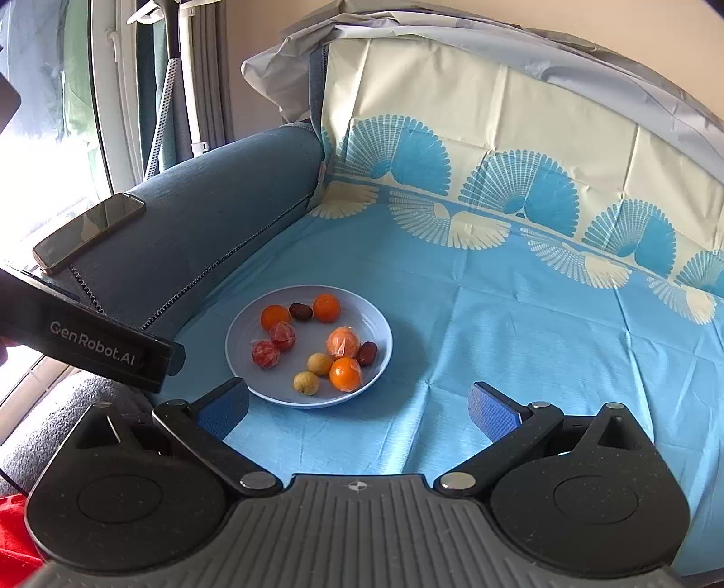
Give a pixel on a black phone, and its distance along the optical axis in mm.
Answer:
[88,231], 311 mm

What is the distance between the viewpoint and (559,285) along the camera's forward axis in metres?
0.539

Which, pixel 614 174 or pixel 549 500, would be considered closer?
pixel 549 500

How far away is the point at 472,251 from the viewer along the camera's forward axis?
1.997 feet

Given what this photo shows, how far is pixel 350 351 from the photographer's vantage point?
380 millimetres

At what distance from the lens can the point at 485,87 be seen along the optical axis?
56.8 centimetres

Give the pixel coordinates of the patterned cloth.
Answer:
(521,290)

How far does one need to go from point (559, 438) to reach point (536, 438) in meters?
0.015

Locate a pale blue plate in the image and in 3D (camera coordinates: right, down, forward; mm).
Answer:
(376, 317), at (21, 18, 434)

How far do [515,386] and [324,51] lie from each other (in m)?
0.792

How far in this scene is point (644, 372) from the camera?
0.378 metres

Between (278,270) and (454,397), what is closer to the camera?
(454,397)

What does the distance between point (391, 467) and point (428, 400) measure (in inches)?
3.63

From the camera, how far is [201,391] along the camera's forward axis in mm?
346

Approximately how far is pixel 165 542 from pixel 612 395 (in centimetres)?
49.7

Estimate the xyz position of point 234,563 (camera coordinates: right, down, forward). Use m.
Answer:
(-0.018, 0.038, 0.036)

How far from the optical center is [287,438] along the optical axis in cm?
31.9

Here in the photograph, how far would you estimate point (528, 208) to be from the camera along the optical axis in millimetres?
653

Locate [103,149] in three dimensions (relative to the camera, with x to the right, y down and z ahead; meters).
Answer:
(-0.874, -0.525, 0.817)

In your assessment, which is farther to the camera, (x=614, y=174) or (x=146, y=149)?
(x=146, y=149)
